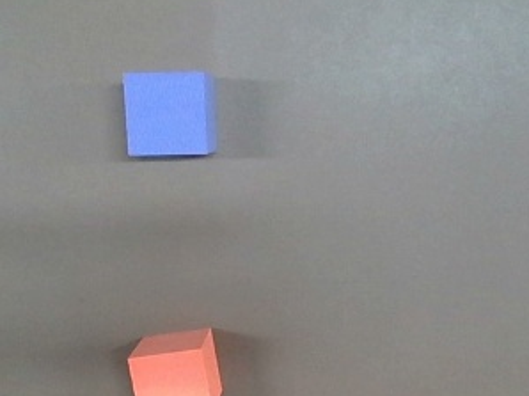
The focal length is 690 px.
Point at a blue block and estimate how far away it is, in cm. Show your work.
Location: (169, 107)
Opposite edges: (126, 115), (213, 112)
Apparent size = √((213 − 126)² + (115 − 112)²) = 87 px
Real size ≈ 6.5 cm
Distance from the camera = focal length × real size / apparent size = 690 × 6.5 / 87 = 51.6 cm
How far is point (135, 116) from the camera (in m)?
0.51
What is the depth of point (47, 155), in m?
0.58
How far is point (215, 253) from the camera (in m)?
0.59
